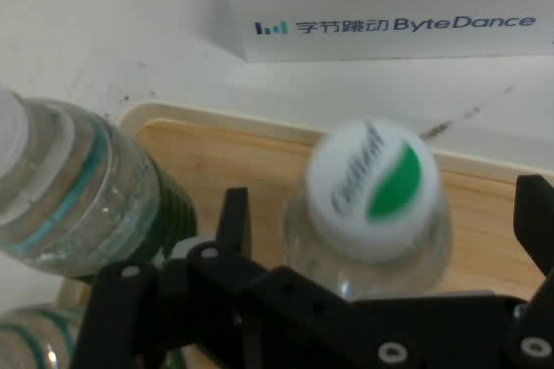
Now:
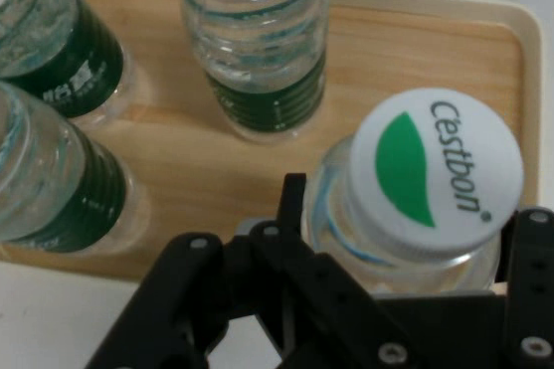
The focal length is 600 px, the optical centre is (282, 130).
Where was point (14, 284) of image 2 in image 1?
out of view
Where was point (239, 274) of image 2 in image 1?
moved
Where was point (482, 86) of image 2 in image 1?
out of view
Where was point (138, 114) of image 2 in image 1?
hidden
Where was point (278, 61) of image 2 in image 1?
hidden
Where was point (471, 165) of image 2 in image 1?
out of view
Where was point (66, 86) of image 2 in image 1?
hidden
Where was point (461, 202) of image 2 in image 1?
out of view
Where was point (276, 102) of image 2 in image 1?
hidden
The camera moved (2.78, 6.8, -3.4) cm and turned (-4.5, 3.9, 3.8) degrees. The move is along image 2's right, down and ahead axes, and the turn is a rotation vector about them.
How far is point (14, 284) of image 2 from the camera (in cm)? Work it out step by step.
Same point in image 1: out of view, so can't triangulate
Depth ≈ 33.6 cm
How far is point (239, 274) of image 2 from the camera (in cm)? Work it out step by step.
Same point in image 1: it moved, so can't triangulate
Depth ≈ 14.1 cm
